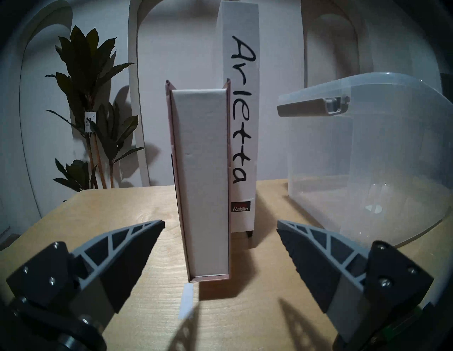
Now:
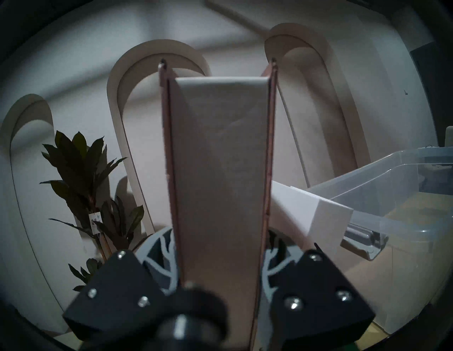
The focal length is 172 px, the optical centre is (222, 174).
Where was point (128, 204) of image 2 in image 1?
[124, 114]
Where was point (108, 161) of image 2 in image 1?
[114, 65]
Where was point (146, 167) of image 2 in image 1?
[150, 84]
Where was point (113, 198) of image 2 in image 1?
[111, 103]
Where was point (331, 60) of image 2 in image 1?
[363, 38]
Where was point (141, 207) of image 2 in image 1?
[136, 117]
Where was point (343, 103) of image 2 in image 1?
hidden
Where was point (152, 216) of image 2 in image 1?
[144, 133]
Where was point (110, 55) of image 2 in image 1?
out of view
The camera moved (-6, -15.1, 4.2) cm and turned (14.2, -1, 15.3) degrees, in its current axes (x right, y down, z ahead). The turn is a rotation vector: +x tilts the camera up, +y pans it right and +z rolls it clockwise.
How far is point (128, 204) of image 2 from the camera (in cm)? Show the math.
Same point in image 1: (124, 114)
Lens distortion: too large to triangulate
Estimated depth ~ 115.1 cm
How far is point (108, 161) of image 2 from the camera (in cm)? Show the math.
Same point in image 1: (114, 65)
Lens distortion: too large to triangulate
Estimated depth ~ 113.7 cm
